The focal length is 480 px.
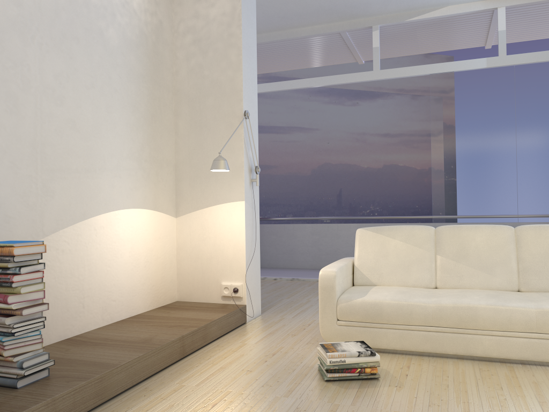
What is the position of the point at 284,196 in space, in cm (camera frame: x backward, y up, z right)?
(-1121, 22, 25)

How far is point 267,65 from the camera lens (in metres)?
8.18

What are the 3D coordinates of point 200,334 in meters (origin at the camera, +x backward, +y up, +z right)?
(-3.44, -0.93, -0.54)

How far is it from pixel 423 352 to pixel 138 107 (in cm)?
290

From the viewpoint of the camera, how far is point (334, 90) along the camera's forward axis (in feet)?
38.4

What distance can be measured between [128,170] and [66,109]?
29.9 inches

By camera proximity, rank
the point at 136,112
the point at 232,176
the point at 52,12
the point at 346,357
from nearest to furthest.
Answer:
the point at 346,357 < the point at 52,12 < the point at 136,112 < the point at 232,176

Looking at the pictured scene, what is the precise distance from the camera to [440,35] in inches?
270

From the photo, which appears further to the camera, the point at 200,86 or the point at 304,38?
the point at 304,38

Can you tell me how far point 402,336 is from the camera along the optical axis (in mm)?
3223

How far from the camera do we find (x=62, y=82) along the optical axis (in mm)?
3192

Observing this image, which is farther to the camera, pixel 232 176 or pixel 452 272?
pixel 232 176

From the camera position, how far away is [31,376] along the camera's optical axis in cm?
235

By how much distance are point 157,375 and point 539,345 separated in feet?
7.75

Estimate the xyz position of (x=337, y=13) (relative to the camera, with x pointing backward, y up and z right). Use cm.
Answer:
(-625, 253, 83)

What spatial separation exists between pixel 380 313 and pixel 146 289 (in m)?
1.97

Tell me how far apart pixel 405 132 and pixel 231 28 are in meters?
8.96

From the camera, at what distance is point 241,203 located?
4.26 metres

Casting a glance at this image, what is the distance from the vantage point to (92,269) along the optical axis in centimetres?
342

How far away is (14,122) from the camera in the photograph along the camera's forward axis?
283 centimetres

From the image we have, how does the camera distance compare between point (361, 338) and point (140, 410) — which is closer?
point (140, 410)

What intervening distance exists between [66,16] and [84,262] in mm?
1692

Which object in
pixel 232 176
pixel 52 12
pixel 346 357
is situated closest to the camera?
pixel 346 357
